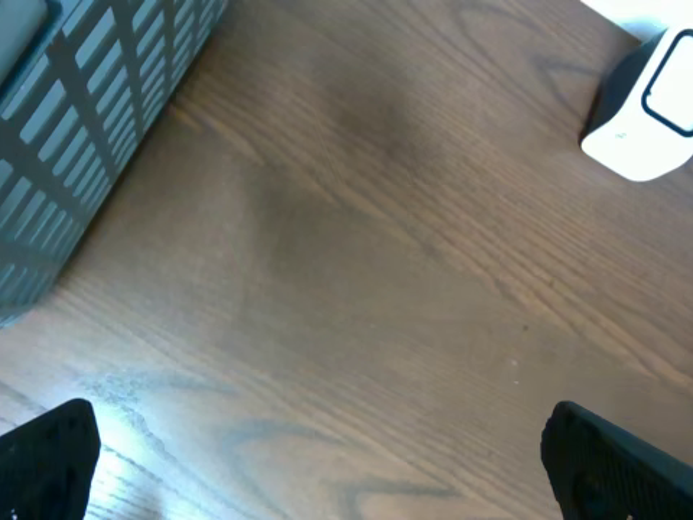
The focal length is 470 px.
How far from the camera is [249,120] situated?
0.414 meters

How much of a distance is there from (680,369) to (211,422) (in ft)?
1.558

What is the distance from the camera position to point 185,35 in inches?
11.85

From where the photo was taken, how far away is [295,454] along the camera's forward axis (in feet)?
1.270

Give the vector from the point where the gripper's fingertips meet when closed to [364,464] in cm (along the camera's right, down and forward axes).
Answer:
(2.2, 14.1, 30.7)

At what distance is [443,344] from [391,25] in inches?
12.41

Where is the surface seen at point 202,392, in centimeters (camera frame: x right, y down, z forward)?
(-11.7, 10.7, 37.4)

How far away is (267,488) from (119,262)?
0.221 metres

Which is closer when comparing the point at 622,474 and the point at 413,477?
the point at 622,474

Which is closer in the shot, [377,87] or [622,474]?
[622,474]

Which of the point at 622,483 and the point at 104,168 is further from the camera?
the point at 104,168

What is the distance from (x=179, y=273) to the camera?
1.249 feet

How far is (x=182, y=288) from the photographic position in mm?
380

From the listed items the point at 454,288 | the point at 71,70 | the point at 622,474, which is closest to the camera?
the point at 622,474

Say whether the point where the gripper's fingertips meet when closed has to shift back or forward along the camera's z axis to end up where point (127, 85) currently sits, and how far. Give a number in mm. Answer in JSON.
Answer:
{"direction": "forward", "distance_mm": 148}

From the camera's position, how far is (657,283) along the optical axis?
511 millimetres

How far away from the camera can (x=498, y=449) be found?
0.437m

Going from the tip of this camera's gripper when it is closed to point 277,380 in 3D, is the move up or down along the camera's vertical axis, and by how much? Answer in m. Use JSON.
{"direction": "down", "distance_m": 0.067}

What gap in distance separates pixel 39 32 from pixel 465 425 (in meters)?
0.419

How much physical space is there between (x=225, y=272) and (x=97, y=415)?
0.488 feet

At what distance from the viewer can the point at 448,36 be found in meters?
0.483

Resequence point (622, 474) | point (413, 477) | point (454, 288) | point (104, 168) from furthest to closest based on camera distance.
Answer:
point (454, 288) > point (413, 477) > point (104, 168) > point (622, 474)

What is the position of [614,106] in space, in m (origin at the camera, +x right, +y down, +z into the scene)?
(0.262, -0.151, 0.474)

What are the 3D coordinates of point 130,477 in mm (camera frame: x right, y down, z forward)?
(-168, 169, 352)

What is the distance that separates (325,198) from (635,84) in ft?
1.015

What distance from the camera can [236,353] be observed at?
15.15 inches

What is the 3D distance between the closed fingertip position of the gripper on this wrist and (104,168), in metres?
0.257
